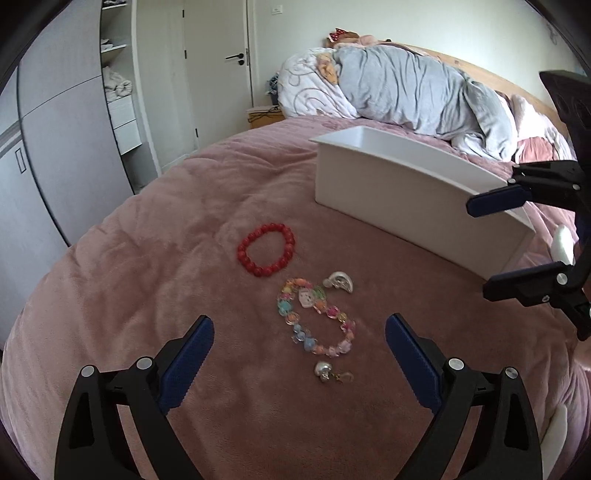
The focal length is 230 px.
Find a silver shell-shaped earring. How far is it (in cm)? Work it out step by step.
Position in the image: (339, 282)
Edge pixels: (326, 278), (352, 284)
Apparent size = √((352 - 326)² + (284 - 278)²) = 27 px
Physical size ≈ 2.6 cm
Depth = focal length × physical size / apparent size = 230 × 2.6 / 27 = 22.1 cm
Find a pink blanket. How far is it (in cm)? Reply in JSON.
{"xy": [166, 258], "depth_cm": 23.4}
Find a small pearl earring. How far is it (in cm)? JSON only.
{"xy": [325, 371], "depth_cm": 15.7}
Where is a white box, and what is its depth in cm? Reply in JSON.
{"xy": [413, 184], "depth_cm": 21.5}
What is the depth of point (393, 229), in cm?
27.0
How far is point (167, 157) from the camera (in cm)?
192.7
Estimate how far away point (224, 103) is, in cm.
167.6
